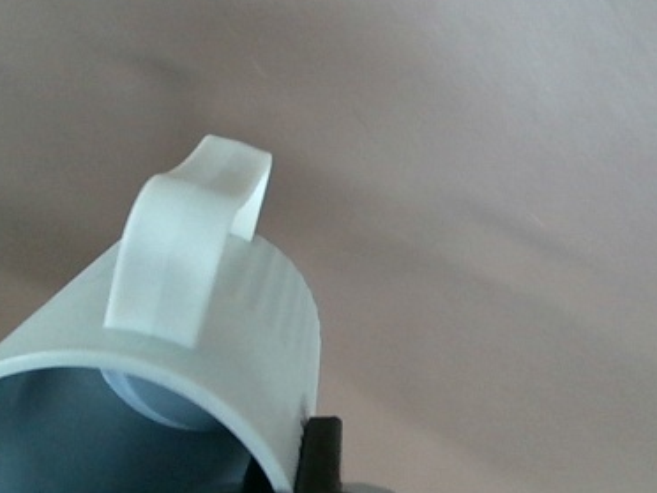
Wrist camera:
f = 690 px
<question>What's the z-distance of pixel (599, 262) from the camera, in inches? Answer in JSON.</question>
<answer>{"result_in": 11.2}</answer>
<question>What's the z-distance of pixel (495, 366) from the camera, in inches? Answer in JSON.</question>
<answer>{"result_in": 12.1}</answer>
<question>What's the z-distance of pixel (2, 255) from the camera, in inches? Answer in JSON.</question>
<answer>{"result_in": 12.4}</answer>
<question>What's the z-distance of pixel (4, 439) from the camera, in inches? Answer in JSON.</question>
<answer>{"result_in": 6.5}</answer>
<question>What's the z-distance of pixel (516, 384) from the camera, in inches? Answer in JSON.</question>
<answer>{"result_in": 12.2}</answer>
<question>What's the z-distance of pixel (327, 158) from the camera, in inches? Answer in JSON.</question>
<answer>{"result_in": 11.1}</answer>
